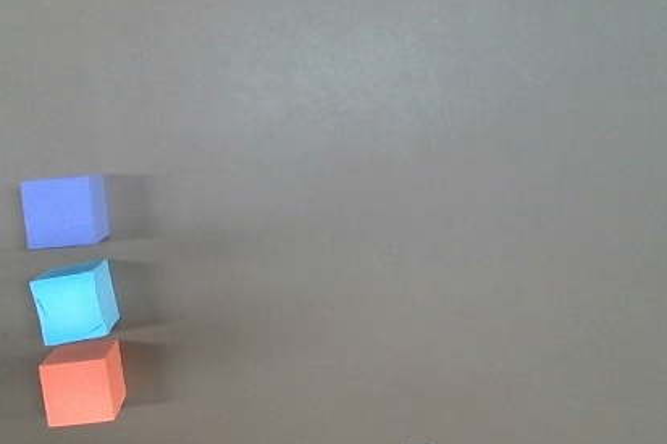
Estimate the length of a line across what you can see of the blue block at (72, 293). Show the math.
Actual size ≈ 6.6 cm
Edges: (67, 268), (83, 339)
Apparent size = sqrt((83 - 67)^2 + (339 - 268)^2) = 73 px
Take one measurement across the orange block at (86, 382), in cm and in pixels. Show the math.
Actual size ≈ 7.9 cm
Edges: (40, 390), (125, 377)
Apparent size = sqrt((125 - 40)^2 + (390 - 377)^2) = 86 px
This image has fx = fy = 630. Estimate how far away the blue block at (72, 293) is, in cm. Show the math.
Depth = focal length * actual size / apparent size = 630 * 6.6 / 73 = 57.0 cm
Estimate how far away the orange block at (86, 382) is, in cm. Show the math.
Depth = focal length * actual size / apparent size = 630 * 7.9 / 86 = 57.9 cm
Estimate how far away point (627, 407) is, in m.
0.645
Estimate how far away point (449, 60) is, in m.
0.591
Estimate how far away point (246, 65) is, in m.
0.589
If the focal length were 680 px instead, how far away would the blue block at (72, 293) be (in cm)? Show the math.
Depth = focal length * actual size / apparent size = 680 * 6.6 / 73 = 61.5 cm
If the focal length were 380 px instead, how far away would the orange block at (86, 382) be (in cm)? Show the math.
Depth = focal length * actual size / apparent size = 380 * 7.9 / 86 = 34.9 cm
